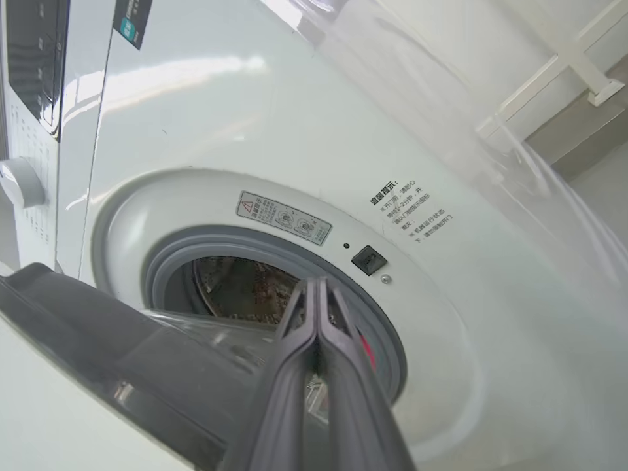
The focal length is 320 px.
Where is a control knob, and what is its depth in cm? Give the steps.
Location: (21, 183)
Edges: (9, 159), (33, 207)
Size in the image = sqrt((33 - 9)^2 + (207 - 159)^2) = 54 px
Physical size ≈ 5.2 cm
Distance from the camera = focal length * physical size / size in the image = 320 * 5.2 / 54 = 30.8 cm
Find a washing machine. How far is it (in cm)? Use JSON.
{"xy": [255, 118], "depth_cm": 20.3}
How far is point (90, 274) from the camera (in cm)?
38.5
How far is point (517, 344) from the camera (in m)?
0.23
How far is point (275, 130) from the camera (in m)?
0.20
